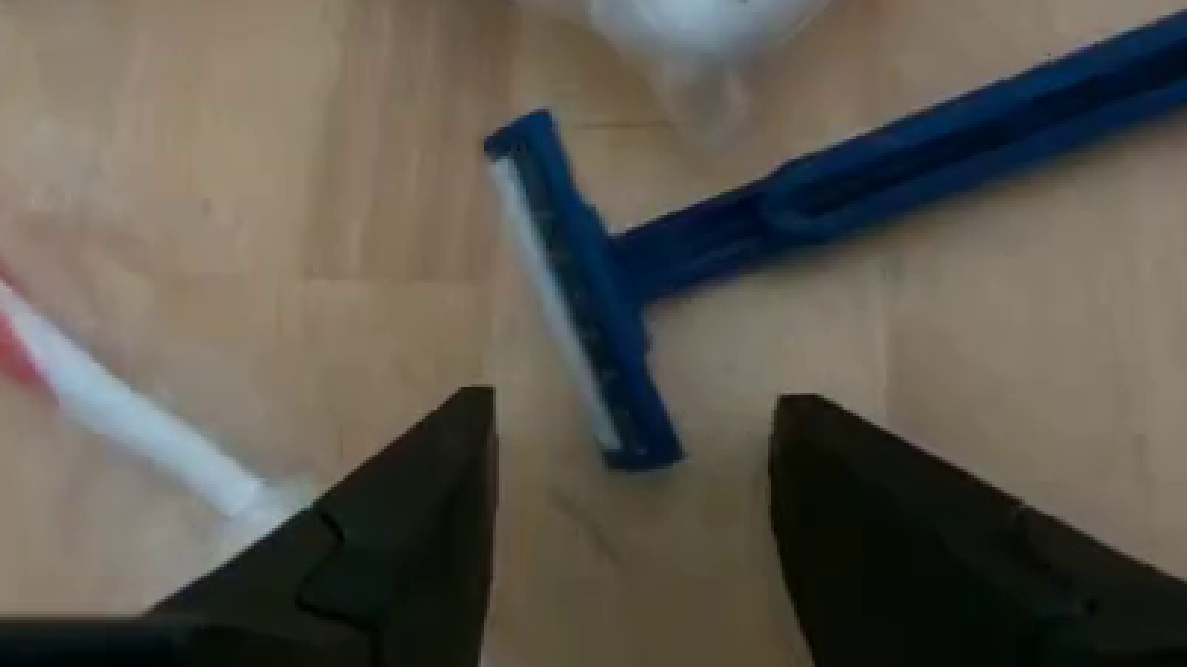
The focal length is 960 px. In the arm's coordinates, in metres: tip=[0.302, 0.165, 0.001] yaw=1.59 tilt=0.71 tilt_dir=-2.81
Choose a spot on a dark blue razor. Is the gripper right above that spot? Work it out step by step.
Dark blue razor: at (603, 329)
Going straight down, the gripper lands at: (629, 426)
Gap right in the picture ~ -0.001 m
Gap up in the picture ~ 0.010 m
Picture right, in the arm's axes = (cos(yaw), sin(yaw)) = (cos(1.59), sin(1.59)) = (-0.019, 1.000)
Picture up, in the arm's axes = (-sin(yaw), cos(yaw)) = (-1.000, -0.019)
Move = gap right * picture right + gap up * picture up = -0.001 * (-0.019, 1.000) + 0.010 * (-1.000, -0.019) = (-0.010, -0.001) m
New position = tip + move = (0.302, 0.165) + (-0.010, -0.001) = (0.292, 0.164) m
Length of the move = sqrt((-0.010)**2 + (-0.001)**2) = 0.010 m
Lined up (within 0.02 m)? 0.010 < 0.02, so yes
